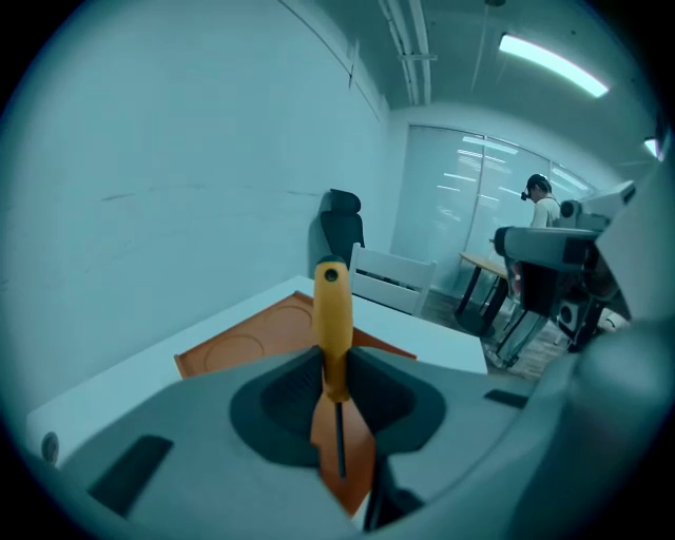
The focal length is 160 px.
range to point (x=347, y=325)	10 centimetres.
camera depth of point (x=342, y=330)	10 centimetres.
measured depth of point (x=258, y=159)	53 centimetres.
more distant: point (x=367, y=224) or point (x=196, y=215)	Point (x=367, y=224).
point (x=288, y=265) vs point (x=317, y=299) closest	Point (x=317, y=299).
